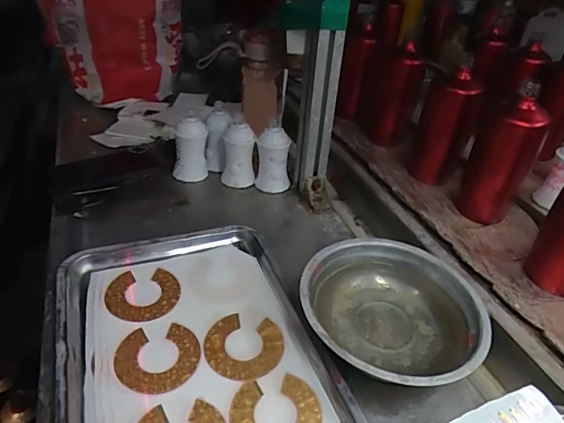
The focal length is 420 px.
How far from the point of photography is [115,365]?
1.383 ft

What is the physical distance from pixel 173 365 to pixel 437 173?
52.8 centimetres

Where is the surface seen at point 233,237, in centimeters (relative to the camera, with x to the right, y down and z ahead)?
(-6.8, 3.6, 58.6)

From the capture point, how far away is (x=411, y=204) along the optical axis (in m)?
0.66

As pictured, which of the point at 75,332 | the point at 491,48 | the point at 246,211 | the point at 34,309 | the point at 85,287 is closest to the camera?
the point at 75,332

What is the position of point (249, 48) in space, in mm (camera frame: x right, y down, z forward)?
(-54, -270, 694)

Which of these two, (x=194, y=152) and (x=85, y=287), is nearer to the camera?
(x=85, y=287)

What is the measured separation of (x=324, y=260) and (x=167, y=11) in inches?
28.62

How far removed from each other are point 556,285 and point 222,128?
1.764 ft

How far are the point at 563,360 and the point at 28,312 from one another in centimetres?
159.2

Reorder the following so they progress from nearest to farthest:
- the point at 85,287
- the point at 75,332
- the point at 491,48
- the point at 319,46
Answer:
the point at 75,332 → the point at 85,287 → the point at 319,46 → the point at 491,48

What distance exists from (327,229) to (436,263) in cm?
17.5

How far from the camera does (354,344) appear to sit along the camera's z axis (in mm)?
463

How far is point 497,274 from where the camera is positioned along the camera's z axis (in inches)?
21.56

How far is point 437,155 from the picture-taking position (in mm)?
710

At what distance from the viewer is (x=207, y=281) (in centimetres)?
52.2

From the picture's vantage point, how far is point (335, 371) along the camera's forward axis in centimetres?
41.9

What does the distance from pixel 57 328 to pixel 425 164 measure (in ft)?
1.99

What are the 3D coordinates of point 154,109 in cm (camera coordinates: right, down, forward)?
(-27.2, -21.7, 89.5)

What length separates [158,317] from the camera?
477 mm

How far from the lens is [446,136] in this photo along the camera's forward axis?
690 mm

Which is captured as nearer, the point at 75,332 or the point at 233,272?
the point at 75,332

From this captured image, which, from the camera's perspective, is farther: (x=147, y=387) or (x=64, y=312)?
(x=64, y=312)
